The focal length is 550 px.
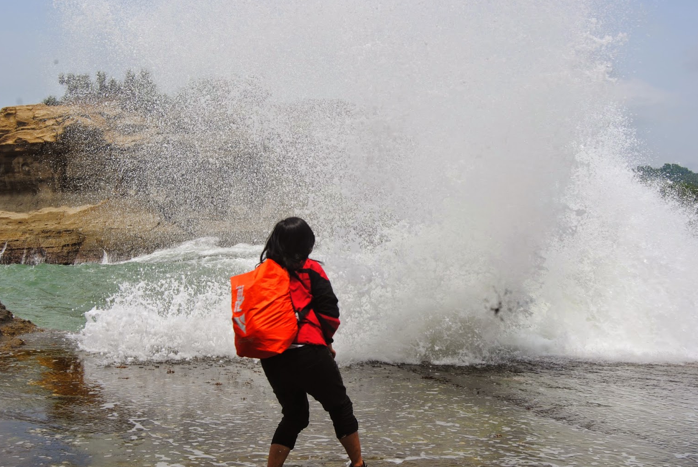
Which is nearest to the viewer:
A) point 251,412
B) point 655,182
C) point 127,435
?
point 127,435

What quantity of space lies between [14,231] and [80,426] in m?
34.3

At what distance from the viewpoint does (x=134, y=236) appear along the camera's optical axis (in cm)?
3243

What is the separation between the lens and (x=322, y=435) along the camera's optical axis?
11.4ft

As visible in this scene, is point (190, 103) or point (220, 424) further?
point (190, 103)

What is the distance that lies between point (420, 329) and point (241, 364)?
1998 millimetres

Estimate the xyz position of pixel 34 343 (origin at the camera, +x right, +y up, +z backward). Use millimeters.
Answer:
(-3804, -1331, -6705)

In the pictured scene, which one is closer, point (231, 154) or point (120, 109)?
point (231, 154)

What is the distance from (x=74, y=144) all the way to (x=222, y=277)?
27.6 meters

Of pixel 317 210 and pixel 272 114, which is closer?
pixel 317 210

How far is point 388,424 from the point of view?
370cm

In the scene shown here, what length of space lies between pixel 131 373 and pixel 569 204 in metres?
5.76

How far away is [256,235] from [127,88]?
42.2ft

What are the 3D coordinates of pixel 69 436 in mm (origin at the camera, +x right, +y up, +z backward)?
(-1647, -1197, -3273)

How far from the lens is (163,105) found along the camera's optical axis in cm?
3129

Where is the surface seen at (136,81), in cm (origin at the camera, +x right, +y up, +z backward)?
(-1243, 891, -3230)

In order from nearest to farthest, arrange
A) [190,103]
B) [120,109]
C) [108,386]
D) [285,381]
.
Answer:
1. [285,381]
2. [108,386]
3. [190,103]
4. [120,109]

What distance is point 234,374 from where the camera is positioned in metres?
5.36

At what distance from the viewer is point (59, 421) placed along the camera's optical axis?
3.58 m

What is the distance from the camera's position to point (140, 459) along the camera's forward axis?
293cm

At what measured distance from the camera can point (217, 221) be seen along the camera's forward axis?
32.3 meters

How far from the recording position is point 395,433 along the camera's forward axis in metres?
3.49

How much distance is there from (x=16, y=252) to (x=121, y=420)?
107 ft
